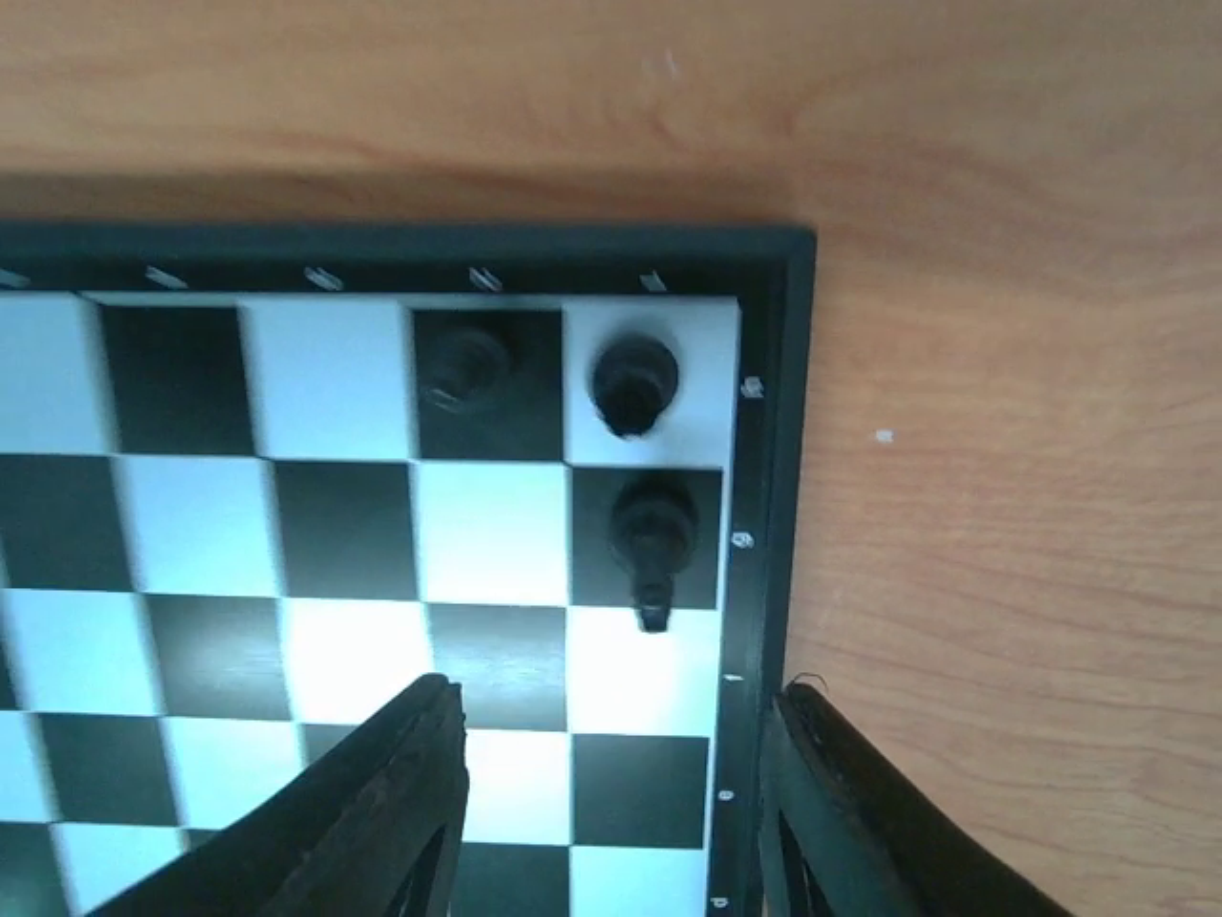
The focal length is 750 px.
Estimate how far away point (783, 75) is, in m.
0.14
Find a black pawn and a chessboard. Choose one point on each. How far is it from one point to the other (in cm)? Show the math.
Black pawn: pixel (634, 383), depth ≈ 14.1 cm
Chessboard: pixel (291, 497), depth ≈ 15.7 cm
Gap in the image plane ≈ 7.5 cm
Depth gap = 15.7 − 14.1 = 1.6 cm
Total distance = √(gap in the image plane² + depth gap²) = √(7.5² + 1.6²) = 7.7 cm
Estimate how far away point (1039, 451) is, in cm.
16.4
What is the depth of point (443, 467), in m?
0.15
